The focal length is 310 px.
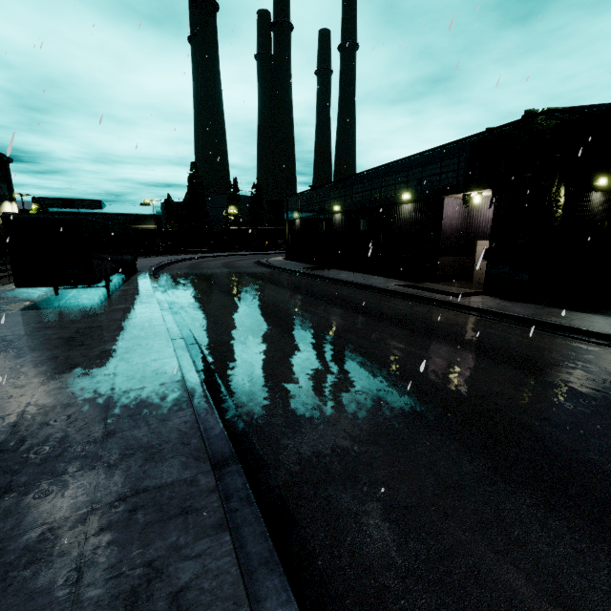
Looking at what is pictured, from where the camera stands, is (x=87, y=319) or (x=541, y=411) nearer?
(x=541, y=411)

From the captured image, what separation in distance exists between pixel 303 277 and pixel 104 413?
2039 cm

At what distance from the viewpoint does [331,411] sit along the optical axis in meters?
5.57

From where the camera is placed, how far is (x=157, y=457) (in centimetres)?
402

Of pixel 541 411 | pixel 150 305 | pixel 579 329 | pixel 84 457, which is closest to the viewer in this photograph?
pixel 84 457

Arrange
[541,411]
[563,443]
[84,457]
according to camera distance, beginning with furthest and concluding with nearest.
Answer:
[541,411] → [563,443] → [84,457]

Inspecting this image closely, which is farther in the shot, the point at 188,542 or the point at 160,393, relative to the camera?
the point at 160,393

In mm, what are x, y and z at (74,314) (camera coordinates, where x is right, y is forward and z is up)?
(-8702, 11531, -342)

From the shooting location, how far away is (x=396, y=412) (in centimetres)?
554

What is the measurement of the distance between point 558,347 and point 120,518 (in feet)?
36.1

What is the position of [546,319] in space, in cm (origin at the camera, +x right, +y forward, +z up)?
(857, 1087, -49)

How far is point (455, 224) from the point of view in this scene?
59.6 feet

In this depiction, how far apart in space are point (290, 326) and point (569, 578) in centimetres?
877

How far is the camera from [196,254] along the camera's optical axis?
2212 inches

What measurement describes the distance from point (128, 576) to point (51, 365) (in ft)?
20.2

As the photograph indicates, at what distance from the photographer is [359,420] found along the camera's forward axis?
17.4ft

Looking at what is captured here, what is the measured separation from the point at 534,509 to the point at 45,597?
4.90 metres

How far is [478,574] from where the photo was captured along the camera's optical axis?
113 inches

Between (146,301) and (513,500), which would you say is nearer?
(513,500)

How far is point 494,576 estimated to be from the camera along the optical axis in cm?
287

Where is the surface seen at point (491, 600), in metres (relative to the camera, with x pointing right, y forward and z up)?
(1.62, 2.67, -2.58)

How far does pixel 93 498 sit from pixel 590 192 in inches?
824

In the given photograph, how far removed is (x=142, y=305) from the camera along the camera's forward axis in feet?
42.7
